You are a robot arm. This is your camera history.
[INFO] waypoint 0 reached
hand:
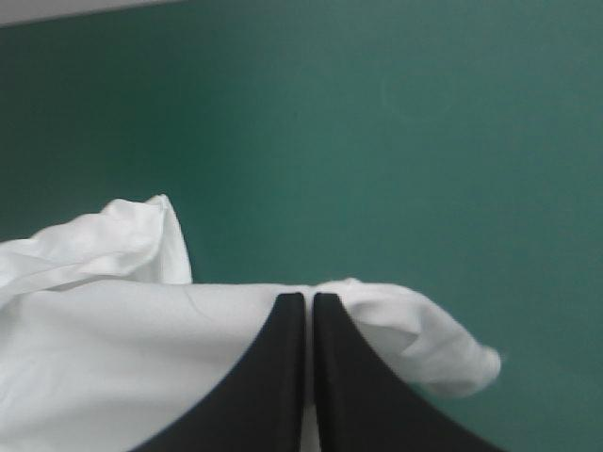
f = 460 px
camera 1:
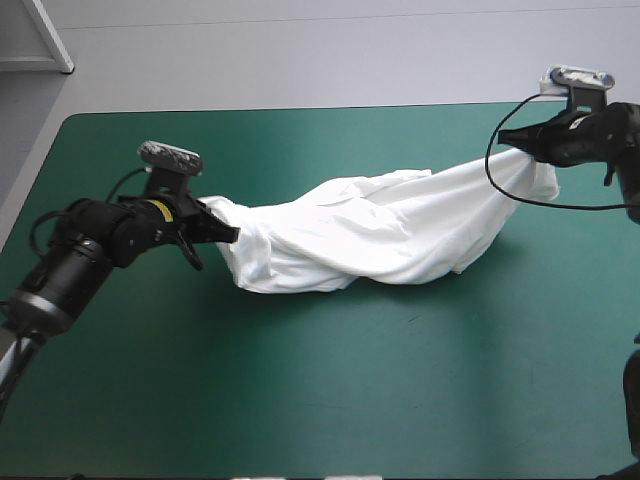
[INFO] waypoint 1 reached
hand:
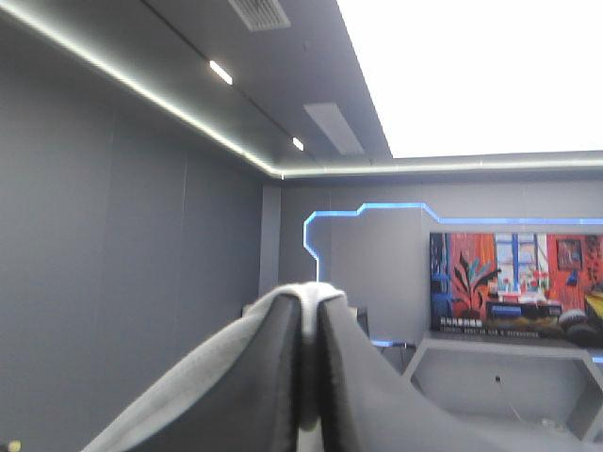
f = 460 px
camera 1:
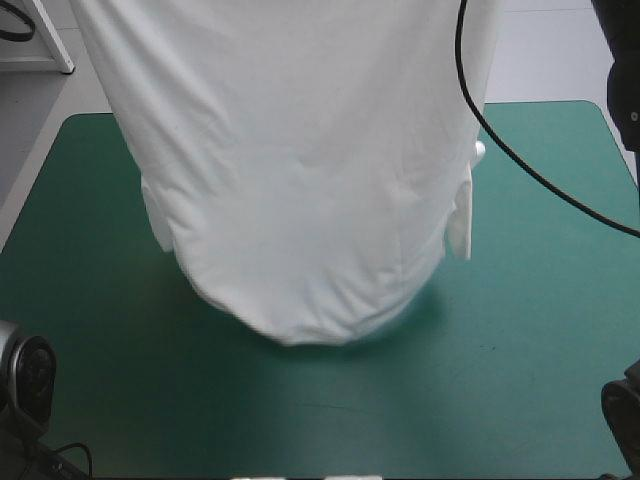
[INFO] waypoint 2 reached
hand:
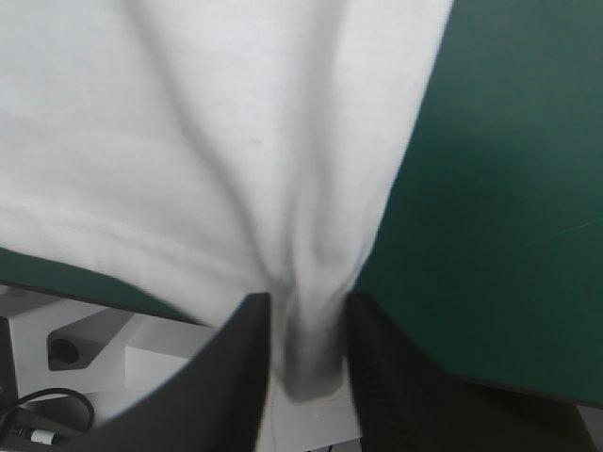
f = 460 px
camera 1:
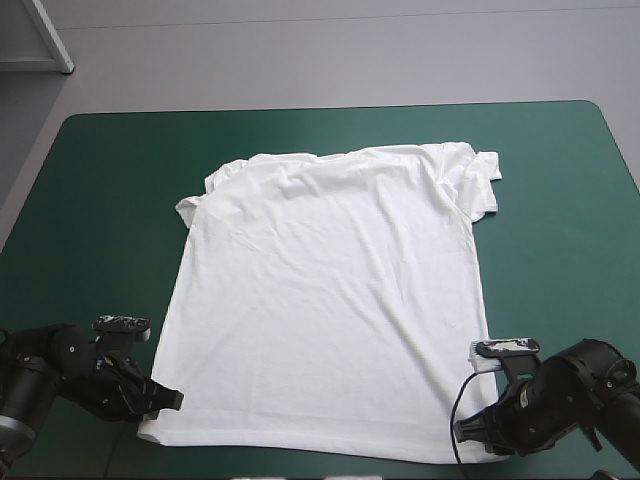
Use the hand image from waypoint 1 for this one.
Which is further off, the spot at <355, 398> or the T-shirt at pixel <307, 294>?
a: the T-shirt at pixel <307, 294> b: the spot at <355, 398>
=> a
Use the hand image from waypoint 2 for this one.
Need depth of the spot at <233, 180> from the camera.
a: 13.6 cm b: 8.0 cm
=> a
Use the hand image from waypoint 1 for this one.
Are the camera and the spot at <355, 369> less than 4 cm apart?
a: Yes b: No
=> b
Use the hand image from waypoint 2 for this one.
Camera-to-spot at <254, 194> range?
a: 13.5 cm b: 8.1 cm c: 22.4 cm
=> a
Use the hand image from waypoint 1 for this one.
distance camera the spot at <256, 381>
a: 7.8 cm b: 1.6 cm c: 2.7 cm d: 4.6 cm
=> a
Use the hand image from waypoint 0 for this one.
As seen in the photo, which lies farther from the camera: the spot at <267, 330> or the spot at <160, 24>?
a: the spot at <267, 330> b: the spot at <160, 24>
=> b
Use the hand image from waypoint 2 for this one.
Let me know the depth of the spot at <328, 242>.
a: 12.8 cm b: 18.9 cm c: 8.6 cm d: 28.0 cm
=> a
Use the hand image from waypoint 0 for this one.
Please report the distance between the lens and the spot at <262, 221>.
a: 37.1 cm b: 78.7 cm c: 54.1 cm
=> a
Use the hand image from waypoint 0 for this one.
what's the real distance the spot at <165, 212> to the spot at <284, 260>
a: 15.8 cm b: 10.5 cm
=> b
